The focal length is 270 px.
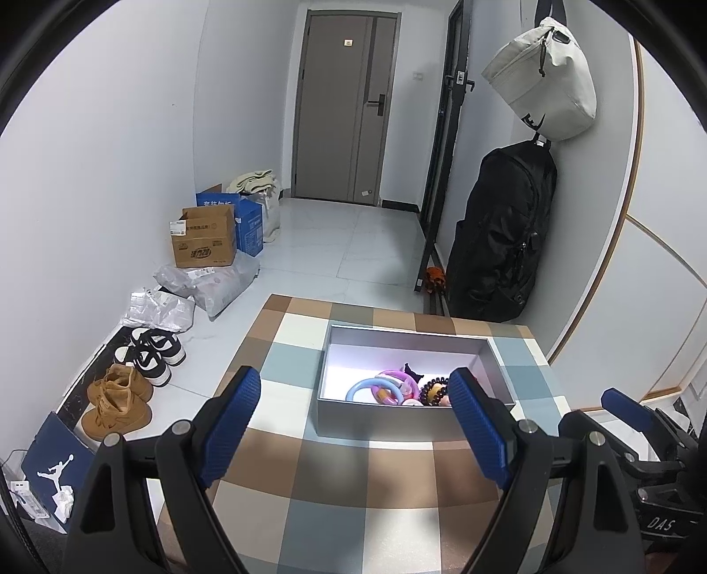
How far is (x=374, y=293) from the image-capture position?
4.073 feet

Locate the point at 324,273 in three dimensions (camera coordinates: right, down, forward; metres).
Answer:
(-0.141, -0.136, 1.341)

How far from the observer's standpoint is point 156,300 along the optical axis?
82.7 centimetres

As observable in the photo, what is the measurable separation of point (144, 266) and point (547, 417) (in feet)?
4.127

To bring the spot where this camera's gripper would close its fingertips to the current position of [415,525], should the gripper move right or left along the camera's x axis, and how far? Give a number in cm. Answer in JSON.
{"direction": "right", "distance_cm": 5.2}

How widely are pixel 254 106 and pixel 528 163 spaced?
1790mm

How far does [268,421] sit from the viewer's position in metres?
0.241

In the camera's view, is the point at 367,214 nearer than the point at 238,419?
No

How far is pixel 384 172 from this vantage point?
230.0 centimetres

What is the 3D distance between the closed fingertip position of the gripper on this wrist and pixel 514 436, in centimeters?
8.3

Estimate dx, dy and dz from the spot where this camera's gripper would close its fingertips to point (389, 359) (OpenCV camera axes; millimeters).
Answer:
(42, 32, 173)

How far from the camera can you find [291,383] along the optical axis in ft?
0.937

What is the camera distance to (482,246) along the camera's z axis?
53.0cm

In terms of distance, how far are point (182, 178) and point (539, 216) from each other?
1.322 m

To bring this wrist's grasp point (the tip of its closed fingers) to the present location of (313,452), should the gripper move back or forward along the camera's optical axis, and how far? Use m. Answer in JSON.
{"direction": "forward", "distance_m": 0.091}

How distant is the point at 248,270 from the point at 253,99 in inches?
49.81

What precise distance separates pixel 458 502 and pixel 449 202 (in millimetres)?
1426

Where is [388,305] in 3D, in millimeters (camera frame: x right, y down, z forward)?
(154, 21, 1169)

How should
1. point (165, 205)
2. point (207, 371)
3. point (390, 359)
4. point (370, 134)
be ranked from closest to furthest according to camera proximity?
point (390, 359)
point (207, 371)
point (165, 205)
point (370, 134)

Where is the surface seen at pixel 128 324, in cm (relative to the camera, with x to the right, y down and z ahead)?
(-83.5, 8.9, 75.7)

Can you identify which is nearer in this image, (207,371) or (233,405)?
(233,405)

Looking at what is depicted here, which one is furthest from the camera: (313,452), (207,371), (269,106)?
(269,106)

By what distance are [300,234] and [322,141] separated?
111.7cm

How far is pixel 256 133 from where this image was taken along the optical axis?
5.230 ft

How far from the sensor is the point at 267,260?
1.395m

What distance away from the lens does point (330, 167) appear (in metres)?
2.318
